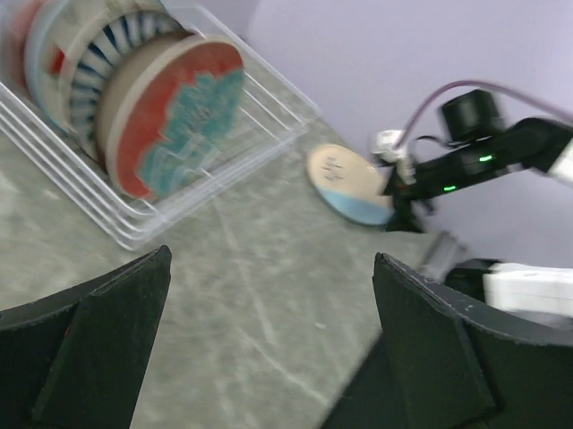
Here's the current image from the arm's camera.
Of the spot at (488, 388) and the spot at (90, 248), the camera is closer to the spot at (488, 388).
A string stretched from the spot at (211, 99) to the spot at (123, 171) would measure fifteen centimetres.
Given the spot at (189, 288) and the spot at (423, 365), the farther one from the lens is the spot at (189, 288).
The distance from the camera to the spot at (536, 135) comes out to forty centimetres.
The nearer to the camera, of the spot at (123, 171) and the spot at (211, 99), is the spot at (123, 171).
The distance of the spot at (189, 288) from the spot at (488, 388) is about forty centimetres.
